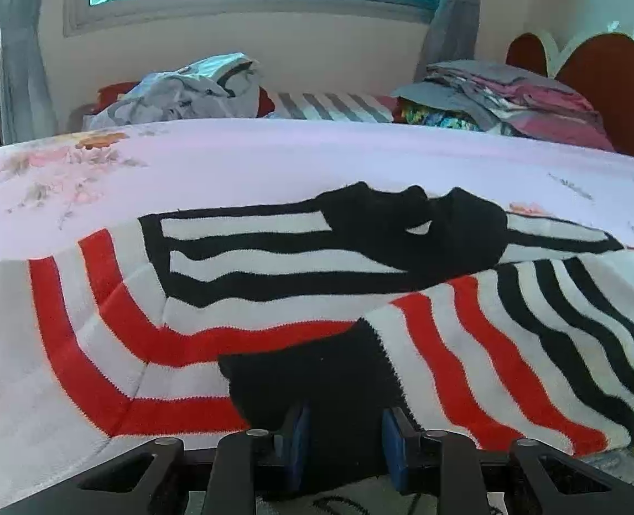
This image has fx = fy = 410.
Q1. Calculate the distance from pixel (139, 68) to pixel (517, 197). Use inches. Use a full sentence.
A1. The straight-line distance between pixel (139, 68) and pixel (517, 197) is 63.3 in.

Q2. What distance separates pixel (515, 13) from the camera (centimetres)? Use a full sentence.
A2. From the lens, pixel (515, 13) is about 162.7 cm away.

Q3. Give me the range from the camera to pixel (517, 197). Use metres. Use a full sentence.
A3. Relative to the camera, pixel (517, 197) sits at a depth of 0.370 m.

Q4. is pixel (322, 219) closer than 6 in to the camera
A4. No.

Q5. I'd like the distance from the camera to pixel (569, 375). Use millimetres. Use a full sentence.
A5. Pixel (569, 375) lies at roughly 188 mm from the camera.

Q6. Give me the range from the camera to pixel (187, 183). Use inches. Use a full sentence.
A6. The depth of pixel (187, 183) is 12.5 in.

